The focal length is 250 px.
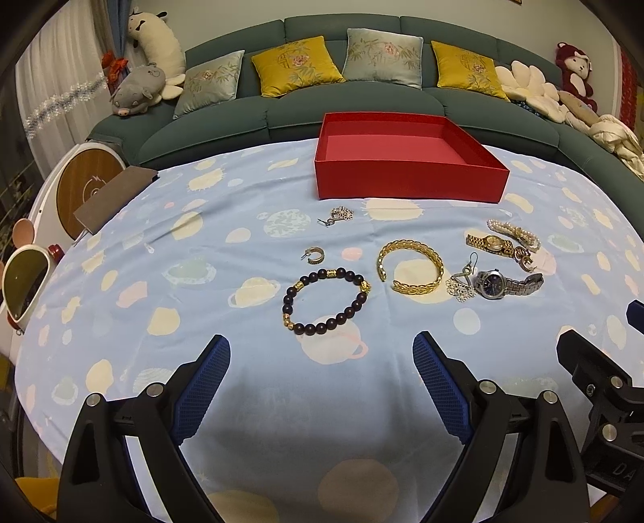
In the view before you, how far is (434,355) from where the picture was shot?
0.298 feet

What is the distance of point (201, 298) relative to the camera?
204mm

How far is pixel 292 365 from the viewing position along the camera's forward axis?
160 mm

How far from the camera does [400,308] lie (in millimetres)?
181

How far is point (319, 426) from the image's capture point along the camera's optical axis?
131 mm

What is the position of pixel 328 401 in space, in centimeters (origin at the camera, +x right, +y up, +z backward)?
(0.3, -8.2, -14.1)

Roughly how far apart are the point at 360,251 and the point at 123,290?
0.270 meters

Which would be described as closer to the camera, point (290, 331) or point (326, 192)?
point (290, 331)

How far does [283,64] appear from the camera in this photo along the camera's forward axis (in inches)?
36.70

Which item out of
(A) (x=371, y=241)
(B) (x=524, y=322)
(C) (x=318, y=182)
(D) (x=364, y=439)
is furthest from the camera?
(C) (x=318, y=182)

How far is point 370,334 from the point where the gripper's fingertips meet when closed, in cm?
5.3

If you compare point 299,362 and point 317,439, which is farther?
point 299,362

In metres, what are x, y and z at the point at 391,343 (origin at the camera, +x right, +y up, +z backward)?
(0.047, -0.051, -0.163)

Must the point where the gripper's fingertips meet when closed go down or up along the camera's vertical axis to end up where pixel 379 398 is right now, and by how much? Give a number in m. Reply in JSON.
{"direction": "down", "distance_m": 0.045}

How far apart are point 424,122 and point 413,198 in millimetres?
249

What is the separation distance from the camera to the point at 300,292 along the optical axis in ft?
0.661

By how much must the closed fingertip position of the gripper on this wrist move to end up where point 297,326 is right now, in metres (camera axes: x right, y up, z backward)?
(-0.019, -0.005, -0.047)

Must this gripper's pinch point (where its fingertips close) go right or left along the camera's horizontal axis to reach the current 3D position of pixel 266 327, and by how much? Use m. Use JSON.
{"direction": "left", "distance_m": 0.043}

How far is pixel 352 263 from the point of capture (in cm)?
21.6

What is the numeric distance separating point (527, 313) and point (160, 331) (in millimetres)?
319

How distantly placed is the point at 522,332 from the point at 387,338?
11.7 cm

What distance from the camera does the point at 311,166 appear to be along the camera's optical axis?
1.125 ft

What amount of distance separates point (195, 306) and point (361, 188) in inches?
8.37

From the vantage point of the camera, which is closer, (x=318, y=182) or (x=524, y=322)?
(x=524, y=322)

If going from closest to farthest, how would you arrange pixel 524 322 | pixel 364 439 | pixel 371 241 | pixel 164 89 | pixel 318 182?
pixel 364 439
pixel 524 322
pixel 371 241
pixel 318 182
pixel 164 89

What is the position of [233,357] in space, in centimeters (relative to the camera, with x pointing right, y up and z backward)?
(-6.6, -6.3, -16.6)

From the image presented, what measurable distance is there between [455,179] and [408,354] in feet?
0.682
